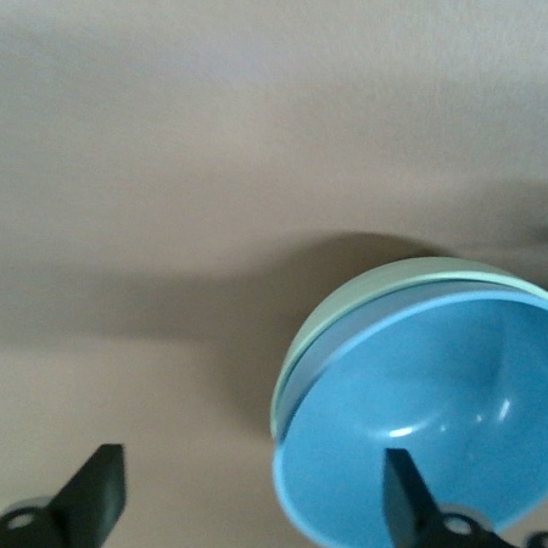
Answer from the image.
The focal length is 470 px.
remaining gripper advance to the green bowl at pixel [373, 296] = 0.017 m.
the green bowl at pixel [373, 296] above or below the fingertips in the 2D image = Above.
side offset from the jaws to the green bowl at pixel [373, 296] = 0.043 m to the right.
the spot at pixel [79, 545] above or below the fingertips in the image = Below.
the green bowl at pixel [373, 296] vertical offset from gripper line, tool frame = 0.061 m up.
